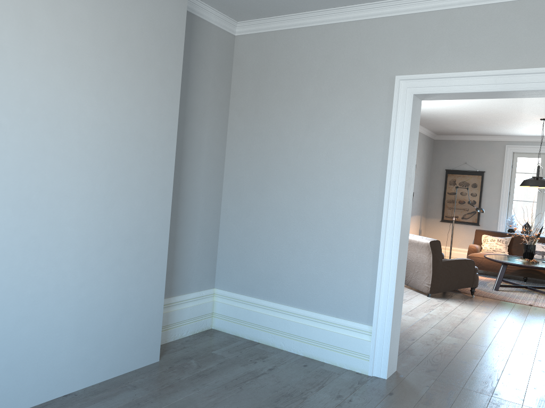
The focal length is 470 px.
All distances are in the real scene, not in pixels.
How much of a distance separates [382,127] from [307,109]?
0.67 m

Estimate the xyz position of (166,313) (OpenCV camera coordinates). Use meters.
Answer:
(-0.84, 0.90, 3.76)

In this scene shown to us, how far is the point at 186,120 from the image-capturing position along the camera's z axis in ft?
12.5

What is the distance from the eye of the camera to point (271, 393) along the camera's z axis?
3.02m

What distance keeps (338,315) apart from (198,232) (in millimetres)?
1363

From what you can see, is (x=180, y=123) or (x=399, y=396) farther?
(x=180, y=123)

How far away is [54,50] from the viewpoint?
99.6 inches

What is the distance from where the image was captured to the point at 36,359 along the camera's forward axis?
2.60 metres

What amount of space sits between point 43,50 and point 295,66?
2015 mm

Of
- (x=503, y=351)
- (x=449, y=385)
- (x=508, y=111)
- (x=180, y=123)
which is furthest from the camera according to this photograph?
(x=508, y=111)

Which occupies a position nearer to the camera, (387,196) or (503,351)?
(387,196)

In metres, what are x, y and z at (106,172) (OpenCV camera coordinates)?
(-1.01, -0.17, 2.88)

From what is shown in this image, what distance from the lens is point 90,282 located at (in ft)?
9.37

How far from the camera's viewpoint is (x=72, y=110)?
8.70 feet

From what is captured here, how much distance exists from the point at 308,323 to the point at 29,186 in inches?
89.8

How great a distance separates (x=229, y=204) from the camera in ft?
13.9

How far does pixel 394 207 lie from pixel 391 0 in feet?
4.90

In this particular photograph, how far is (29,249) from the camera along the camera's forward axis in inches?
98.9

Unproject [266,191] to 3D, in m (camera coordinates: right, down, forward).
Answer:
(-0.05, -0.08, 4.03)

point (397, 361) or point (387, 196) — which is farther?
point (397, 361)

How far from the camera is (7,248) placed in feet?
7.92

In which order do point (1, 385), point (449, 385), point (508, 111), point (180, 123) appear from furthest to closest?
point (508, 111)
point (180, 123)
point (449, 385)
point (1, 385)

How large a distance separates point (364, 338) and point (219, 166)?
6.25 feet
